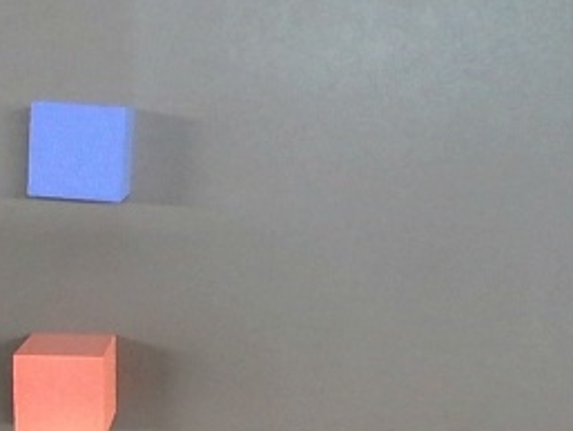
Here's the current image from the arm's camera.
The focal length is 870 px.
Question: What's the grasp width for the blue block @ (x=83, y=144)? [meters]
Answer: 0.065 m

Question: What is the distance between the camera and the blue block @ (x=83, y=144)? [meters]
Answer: 0.548 m

